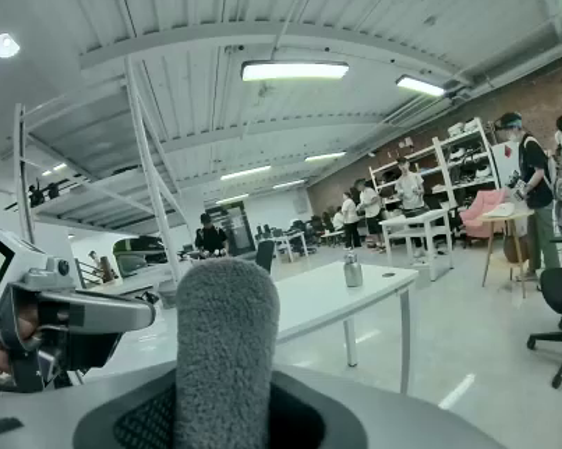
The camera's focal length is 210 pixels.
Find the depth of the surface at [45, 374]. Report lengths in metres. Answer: 0.079
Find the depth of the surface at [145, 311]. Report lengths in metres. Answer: 0.156
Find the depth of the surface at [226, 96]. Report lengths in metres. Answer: 2.582
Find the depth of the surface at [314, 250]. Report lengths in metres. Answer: 6.077
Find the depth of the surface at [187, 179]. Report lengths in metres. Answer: 4.828
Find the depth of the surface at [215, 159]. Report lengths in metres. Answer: 4.498
